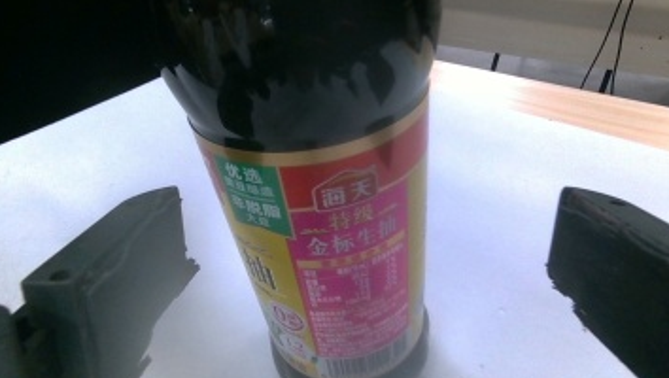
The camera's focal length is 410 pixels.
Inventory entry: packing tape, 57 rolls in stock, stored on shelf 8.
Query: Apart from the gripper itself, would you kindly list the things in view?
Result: In view are a labelled bottle of dark liquid, a white surface, a wood-coloured surface and some dark cables.
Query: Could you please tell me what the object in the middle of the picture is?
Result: It is a bottle of dark liquid with a colourful label in Chinese.
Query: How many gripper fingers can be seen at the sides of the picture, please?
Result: There are two gripper fingers.
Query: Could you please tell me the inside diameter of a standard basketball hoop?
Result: 18 inches (about 46 cm)
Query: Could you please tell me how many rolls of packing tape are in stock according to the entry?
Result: 57 rolls
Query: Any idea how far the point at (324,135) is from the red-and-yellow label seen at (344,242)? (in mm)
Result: 30
